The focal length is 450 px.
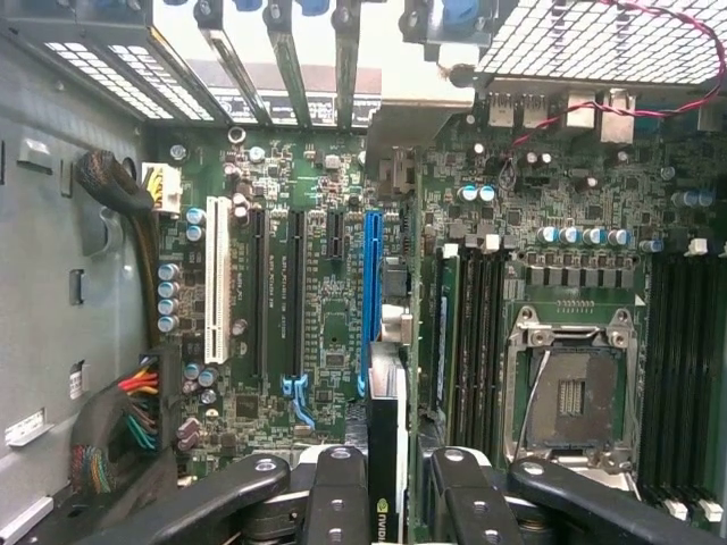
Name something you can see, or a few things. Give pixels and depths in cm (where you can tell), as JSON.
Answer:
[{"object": "green motherboard", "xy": [324, 328], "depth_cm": 24.6}, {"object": "gpu", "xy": [385, 397]}, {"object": "processor socket", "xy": [567, 392], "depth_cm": 25.2}]

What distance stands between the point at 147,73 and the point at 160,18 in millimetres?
39

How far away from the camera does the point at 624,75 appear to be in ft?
0.667

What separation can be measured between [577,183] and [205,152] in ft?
0.669

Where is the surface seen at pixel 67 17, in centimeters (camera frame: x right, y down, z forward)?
(-8.6, -7.6, 12.9)

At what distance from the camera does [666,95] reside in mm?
223

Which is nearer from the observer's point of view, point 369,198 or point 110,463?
point 110,463

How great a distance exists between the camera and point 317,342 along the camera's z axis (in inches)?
9.70

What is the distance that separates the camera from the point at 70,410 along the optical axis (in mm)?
180

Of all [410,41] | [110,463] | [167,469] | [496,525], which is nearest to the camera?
[496,525]

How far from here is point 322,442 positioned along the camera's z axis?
0.245 metres

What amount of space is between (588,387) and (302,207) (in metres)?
0.190

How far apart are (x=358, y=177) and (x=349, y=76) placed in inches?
3.10

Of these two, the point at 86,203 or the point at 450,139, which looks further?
the point at 450,139

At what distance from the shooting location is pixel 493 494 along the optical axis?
0.299ft

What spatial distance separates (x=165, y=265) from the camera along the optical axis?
233 millimetres

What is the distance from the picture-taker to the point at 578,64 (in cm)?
19.2

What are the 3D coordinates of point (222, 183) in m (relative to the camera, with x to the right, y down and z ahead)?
(-0.075, -0.051, 0.239)
